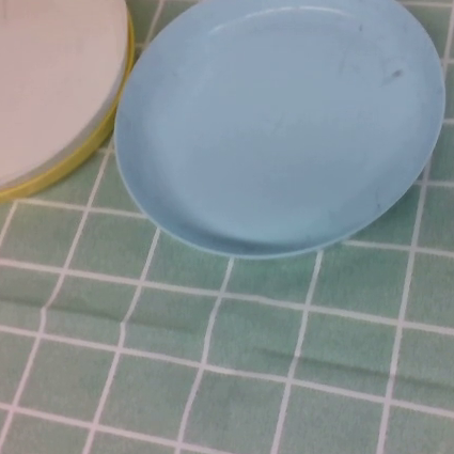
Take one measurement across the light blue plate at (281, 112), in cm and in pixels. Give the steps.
Real size ≈ 19.3 cm
Edges: (116, 121), (441, 121)
Apparent size = 441 - 116 = 325 px
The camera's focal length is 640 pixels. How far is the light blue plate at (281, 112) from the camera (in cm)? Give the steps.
Distance from the camera = focal length * real size / apparent size = 640 * 19.3 / 325 = 38.0 cm
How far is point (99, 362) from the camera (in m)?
0.355
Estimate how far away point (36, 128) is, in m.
0.422
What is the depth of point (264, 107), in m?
0.397
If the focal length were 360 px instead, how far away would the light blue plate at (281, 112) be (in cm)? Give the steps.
Distance from the camera = focal length * real size / apparent size = 360 * 19.3 / 325 = 21.4 cm
